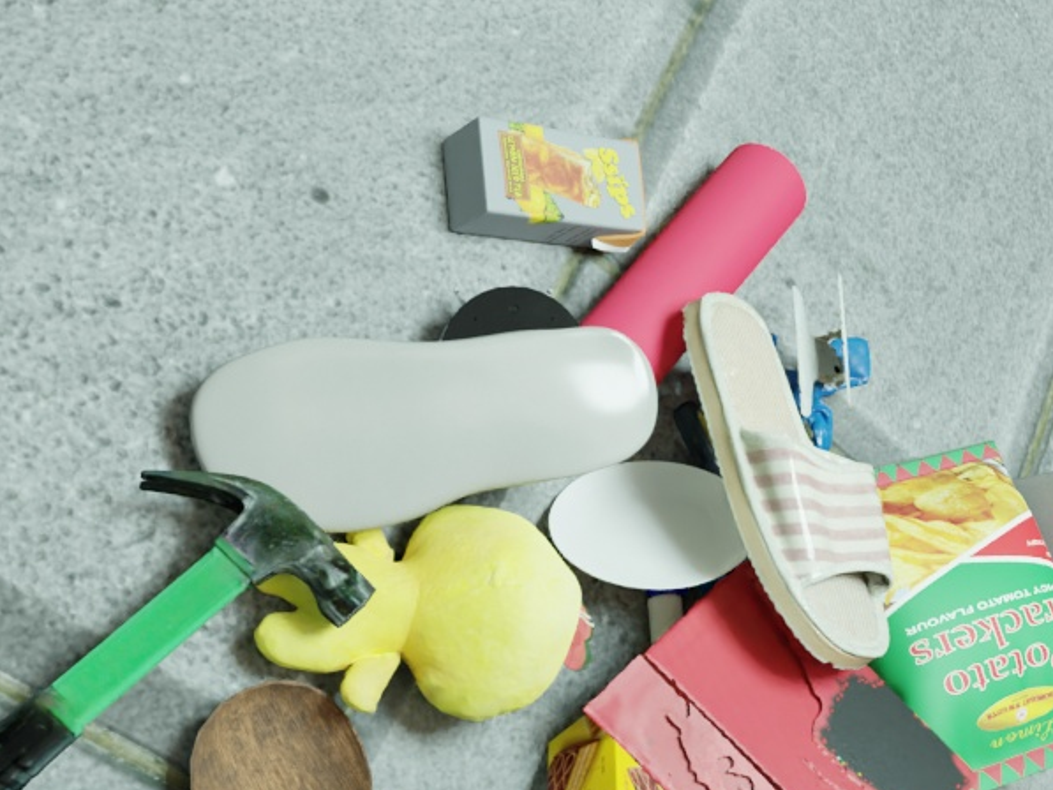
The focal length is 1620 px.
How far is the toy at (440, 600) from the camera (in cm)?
95.2
